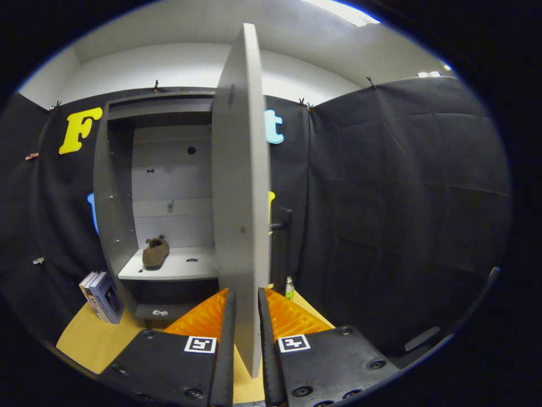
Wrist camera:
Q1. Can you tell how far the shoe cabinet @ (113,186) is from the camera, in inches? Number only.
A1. 16.5

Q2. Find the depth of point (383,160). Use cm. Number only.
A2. 76.8

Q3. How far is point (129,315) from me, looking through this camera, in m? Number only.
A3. 0.474

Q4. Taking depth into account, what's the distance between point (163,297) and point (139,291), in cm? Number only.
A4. 10.3

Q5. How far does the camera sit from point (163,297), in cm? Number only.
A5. 54.7

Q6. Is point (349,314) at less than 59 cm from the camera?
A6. No

